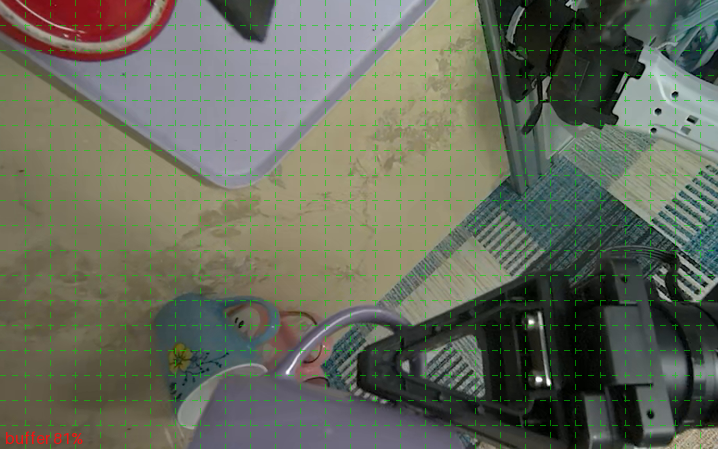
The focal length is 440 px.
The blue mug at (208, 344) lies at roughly 42 cm from the camera.
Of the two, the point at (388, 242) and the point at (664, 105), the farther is the point at (388, 242).
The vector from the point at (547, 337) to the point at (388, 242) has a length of 45 cm.
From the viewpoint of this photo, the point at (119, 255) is 40 cm away.
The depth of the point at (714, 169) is 63 cm.
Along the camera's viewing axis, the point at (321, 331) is 19 cm out.
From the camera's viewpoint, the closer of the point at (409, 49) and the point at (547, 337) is the point at (547, 337).
